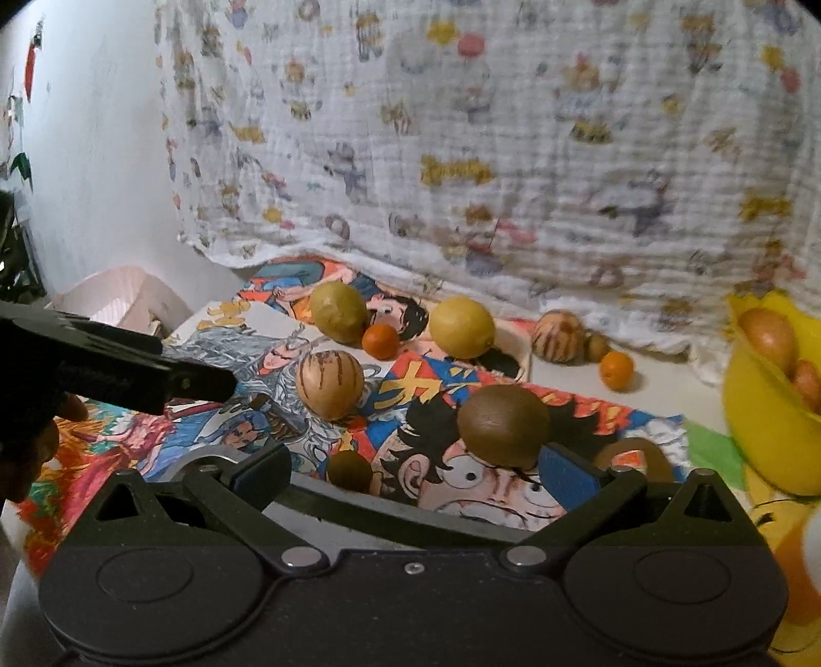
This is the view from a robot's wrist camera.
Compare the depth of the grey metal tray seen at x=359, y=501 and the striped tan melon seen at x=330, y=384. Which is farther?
The striped tan melon is more distant.
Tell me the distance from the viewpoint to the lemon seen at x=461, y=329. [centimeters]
Maybe 33.2 cm.
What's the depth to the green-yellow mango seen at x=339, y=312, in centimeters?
It's 35.3 cm away.
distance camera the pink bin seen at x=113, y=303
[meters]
Approximately 0.860 m.
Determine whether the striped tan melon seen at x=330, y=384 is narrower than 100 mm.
yes
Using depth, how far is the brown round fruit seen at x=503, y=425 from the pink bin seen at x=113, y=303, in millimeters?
~1141 mm
